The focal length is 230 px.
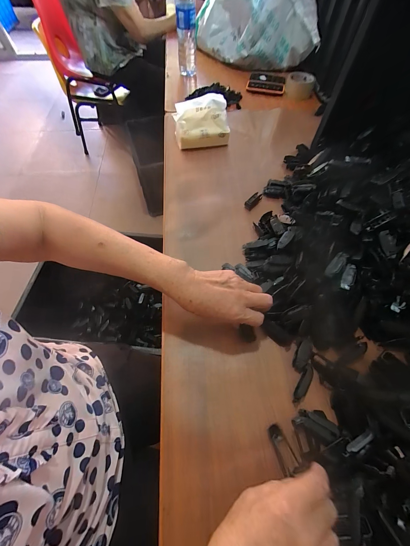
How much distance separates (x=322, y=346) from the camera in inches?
14.16

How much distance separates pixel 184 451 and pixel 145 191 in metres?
1.123

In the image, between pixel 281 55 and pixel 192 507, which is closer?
pixel 192 507

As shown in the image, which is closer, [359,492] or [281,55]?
[359,492]

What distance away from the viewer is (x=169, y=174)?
572mm

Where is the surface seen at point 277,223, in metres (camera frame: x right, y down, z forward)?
(0.141, -0.095, 0.451)

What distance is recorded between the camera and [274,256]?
15.83 inches

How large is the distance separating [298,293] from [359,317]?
99 millimetres

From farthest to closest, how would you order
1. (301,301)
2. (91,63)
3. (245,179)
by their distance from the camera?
(91,63) > (245,179) > (301,301)

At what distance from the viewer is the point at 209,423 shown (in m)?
0.308

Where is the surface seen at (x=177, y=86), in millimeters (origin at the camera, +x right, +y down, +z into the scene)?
(-100, -688, 856)

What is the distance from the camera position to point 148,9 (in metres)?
1.532

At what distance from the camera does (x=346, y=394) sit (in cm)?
30.4

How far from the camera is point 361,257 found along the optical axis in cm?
38.3

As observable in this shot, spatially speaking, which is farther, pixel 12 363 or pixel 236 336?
pixel 236 336

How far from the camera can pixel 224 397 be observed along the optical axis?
1.058ft

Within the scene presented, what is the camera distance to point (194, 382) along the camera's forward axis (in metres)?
0.333

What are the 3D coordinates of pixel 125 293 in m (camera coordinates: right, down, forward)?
(-0.357, 0.092, 1.043)

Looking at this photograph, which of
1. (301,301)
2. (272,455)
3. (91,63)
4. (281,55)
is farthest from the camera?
(91,63)

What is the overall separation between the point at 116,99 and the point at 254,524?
1.817 meters

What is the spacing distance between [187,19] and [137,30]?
19.04 inches

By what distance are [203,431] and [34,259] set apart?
325 millimetres

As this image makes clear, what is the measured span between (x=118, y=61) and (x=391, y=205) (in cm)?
141.1
